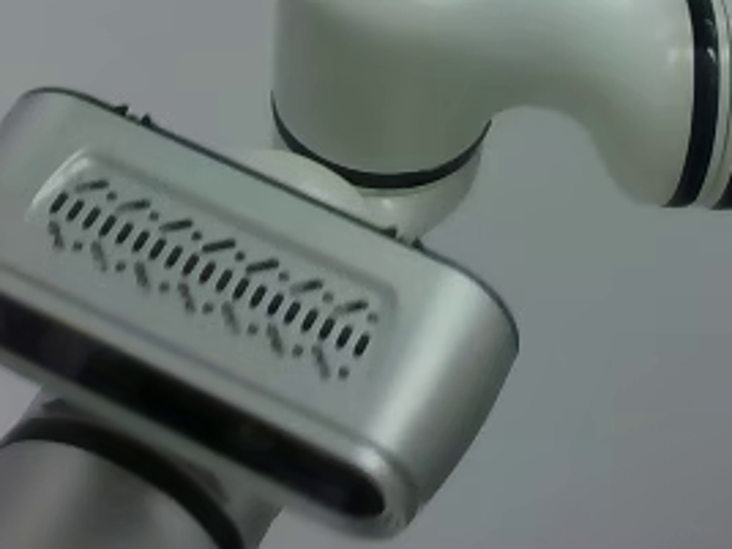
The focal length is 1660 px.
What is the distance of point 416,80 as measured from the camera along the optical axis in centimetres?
40.7

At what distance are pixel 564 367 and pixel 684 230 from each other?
0.277 feet

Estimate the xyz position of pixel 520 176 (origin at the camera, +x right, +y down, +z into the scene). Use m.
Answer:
(0.072, -0.046, 0.782)

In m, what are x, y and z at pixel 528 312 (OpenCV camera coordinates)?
(0.075, 0.017, 0.789)

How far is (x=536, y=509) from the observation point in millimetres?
799

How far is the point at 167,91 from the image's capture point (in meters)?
0.778

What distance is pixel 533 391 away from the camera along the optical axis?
0.793 metres

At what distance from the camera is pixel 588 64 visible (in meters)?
0.416

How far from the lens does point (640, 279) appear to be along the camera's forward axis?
0.790 metres

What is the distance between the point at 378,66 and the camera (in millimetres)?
404

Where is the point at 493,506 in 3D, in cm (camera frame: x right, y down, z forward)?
(5.9, 10.8, 79.8)

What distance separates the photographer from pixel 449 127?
0.422m

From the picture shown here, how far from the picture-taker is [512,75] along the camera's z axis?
41.3cm
